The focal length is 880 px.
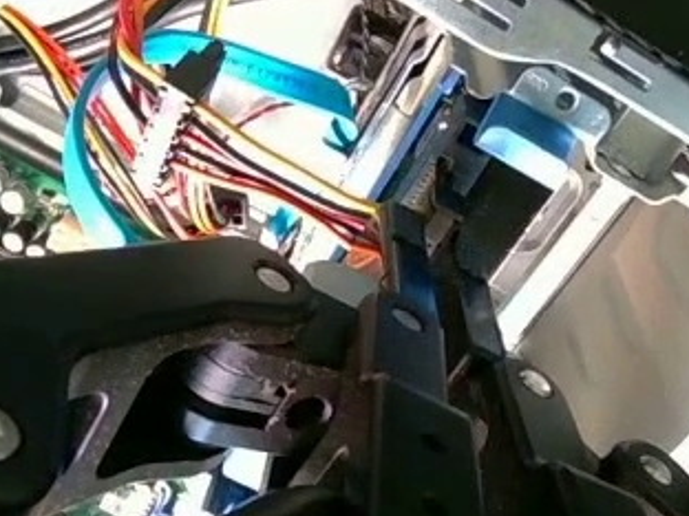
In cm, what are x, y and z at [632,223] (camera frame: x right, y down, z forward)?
(9.9, -1.1, 30.0)

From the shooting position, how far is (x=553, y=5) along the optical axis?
0.13 m

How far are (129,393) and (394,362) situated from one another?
3.3 cm

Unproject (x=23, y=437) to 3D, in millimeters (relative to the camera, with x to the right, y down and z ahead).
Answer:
(-27, 15, 73)

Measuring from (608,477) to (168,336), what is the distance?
6.2cm

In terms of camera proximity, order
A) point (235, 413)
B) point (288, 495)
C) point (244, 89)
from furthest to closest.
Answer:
point (244, 89) → point (235, 413) → point (288, 495)

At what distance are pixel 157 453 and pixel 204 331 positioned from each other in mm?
21

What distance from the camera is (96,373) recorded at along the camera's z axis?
0.09 metres

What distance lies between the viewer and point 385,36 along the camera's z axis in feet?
0.91

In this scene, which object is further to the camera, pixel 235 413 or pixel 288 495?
pixel 235 413

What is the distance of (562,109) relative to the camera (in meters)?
0.15

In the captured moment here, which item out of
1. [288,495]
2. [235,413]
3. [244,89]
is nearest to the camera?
[288,495]

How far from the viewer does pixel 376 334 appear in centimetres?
11.5

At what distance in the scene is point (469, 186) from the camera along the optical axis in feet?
0.53

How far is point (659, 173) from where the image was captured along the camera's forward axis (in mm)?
158

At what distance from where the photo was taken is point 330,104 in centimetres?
21.4

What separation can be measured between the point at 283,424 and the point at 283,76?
0.11 meters

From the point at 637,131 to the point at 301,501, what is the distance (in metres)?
0.10

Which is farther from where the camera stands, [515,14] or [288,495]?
[515,14]

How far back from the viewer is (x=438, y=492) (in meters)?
0.09

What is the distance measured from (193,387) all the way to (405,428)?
31 mm

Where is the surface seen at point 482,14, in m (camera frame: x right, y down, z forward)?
(0.021, -0.036, 0.132)

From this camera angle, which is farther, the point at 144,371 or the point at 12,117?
the point at 12,117
